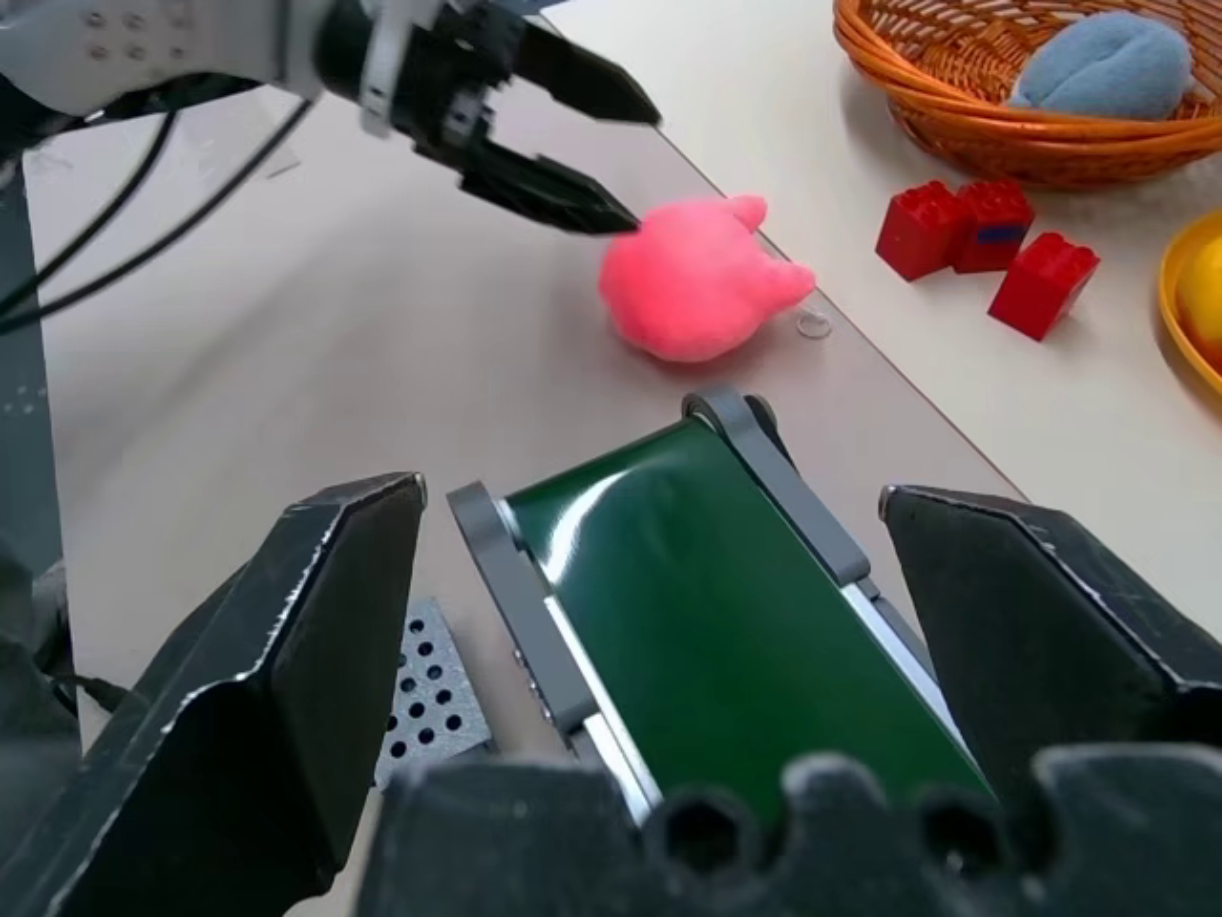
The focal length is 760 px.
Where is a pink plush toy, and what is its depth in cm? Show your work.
Position in the image: (690, 285)
Opposite edges: (618, 330), (755, 239)
Size in the image = √((755 - 618)² + (330 - 239)²) = 164 px
Real size ≈ 7.9 cm
Distance = focal length × real size / size in the image = 760 × 7.9 / 164 = 36.6 cm
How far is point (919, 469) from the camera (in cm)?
34.0
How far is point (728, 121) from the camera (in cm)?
50.2
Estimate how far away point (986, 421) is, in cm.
35.3
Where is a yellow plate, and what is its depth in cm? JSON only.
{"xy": [1190, 247], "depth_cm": 38.5}
